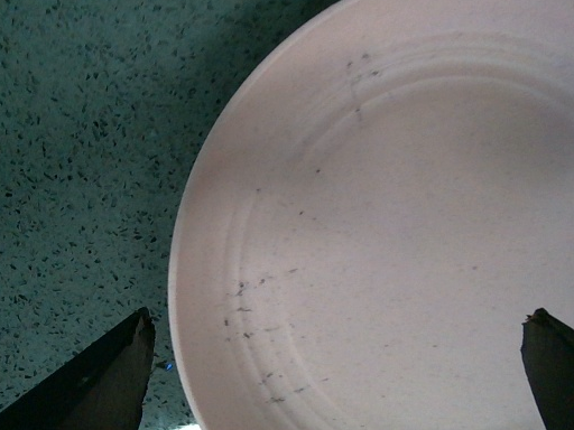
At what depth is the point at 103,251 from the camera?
17.4 cm

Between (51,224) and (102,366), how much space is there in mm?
113

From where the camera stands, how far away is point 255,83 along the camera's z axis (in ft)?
0.47

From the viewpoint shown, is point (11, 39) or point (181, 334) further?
point (11, 39)

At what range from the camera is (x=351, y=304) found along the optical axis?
0.17m

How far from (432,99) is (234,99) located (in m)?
0.08

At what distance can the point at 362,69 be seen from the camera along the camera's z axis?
0.17 m

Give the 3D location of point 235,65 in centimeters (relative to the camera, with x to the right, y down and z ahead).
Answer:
(-1.9, -5.7, 17.2)

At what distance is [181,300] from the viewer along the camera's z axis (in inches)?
5.87

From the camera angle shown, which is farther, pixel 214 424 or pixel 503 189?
pixel 503 189

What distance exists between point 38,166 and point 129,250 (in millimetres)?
46

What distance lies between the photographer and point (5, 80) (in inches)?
6.69

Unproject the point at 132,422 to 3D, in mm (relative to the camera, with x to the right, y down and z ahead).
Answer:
(-31, 42, 89)

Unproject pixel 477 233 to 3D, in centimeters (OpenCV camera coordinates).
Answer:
(7.5, 0.7, 17.5)

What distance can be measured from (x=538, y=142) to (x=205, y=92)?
13.2 cm

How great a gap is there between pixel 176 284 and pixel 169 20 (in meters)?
0.10

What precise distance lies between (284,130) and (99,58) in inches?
2.93

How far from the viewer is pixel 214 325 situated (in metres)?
0.17

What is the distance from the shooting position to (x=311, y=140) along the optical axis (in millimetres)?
173

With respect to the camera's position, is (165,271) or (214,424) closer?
(214,424)

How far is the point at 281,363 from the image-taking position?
0.576 ft
